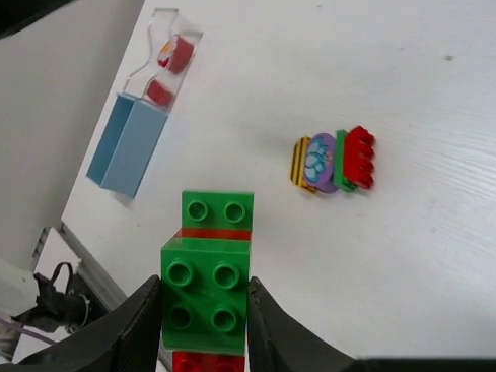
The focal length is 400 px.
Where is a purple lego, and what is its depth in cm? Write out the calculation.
Pixel: (320, 152)
Endpoints: (318, 134), (321, 190)
Size in pixels = √((321 − 318)² + (190 − 134)²) = 56 px
Physical size ≈ 6.6 cm
Distance from the camera = focal length × physical size / size in pixels = 400 × 6.6 / 56 = 47.1 cm
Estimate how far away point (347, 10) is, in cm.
50.0
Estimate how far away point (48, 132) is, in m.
0.917
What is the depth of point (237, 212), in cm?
17.4
